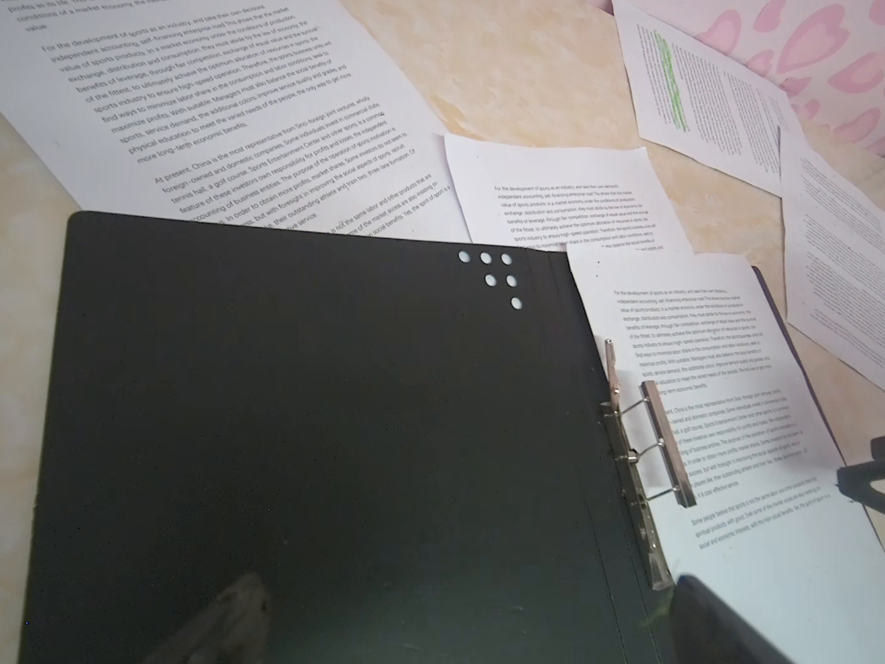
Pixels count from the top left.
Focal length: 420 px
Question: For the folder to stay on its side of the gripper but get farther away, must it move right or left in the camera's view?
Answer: Left

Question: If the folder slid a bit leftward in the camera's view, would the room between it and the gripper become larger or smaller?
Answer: Larger

